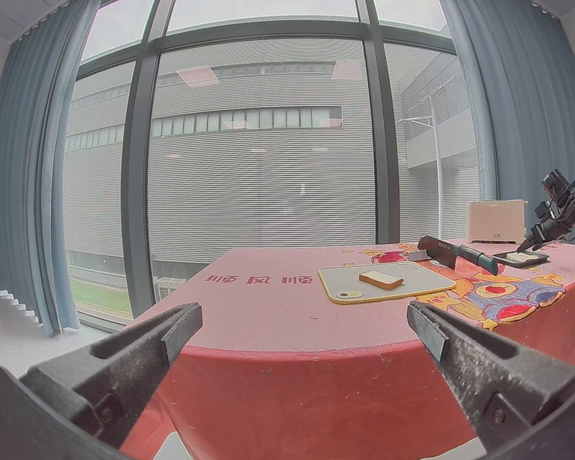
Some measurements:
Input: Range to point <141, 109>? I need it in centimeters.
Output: 105.3 cm
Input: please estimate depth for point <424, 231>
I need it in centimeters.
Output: 115.2 cm
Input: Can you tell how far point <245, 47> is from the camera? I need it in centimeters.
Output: 105.6 cm
